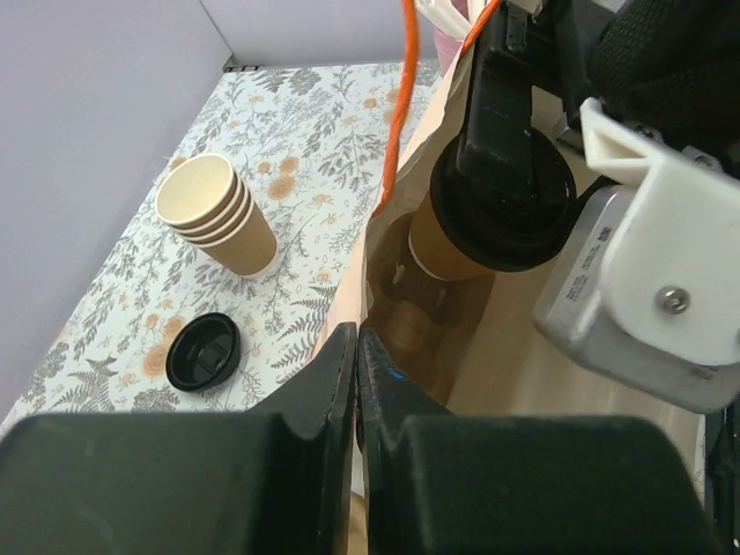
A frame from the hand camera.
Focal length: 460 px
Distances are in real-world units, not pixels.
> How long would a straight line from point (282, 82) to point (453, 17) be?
Approx. 0.396 metres.
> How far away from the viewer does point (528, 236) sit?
Approx. 0.245 metres.
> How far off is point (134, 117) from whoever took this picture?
Approx. 0.671 metres.
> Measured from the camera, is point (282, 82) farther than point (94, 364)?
Yes.
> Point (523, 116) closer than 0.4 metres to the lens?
Yes.
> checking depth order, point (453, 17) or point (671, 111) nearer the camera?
Point (671, 111).
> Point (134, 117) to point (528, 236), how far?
Approx. 0.643 metres.
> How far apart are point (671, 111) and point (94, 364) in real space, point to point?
Approx. 0.606 metres.
